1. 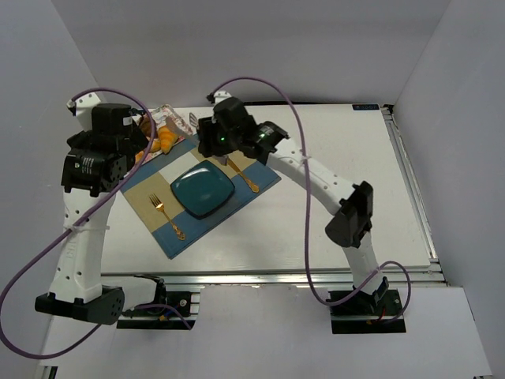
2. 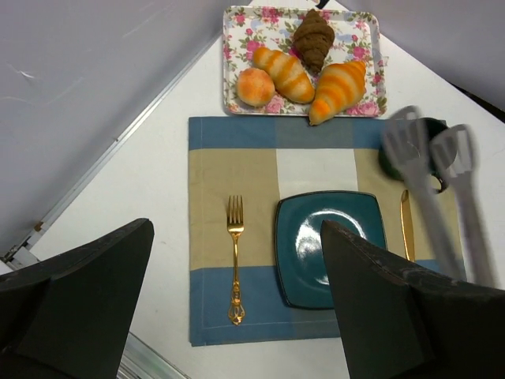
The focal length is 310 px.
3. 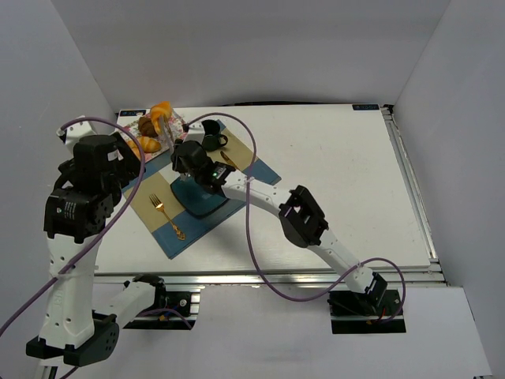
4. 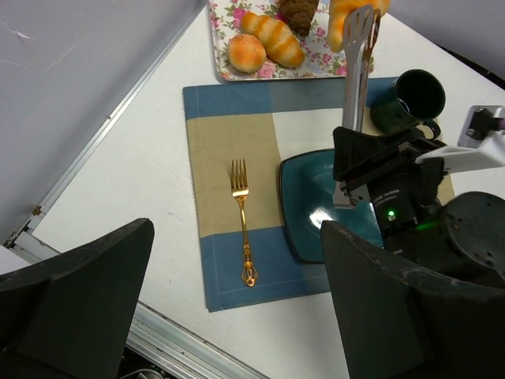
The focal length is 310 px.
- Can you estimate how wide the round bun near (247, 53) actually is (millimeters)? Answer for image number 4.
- 66 mm
